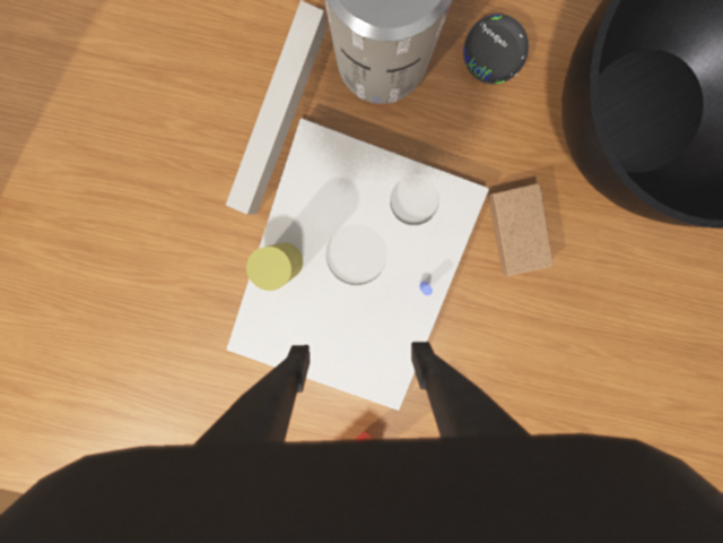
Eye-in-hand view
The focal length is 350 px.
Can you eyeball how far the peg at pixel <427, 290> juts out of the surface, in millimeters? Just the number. 18
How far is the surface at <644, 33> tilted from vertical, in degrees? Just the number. 51
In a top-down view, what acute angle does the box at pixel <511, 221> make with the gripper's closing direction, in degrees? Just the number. 78
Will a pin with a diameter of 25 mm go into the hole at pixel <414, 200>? yes
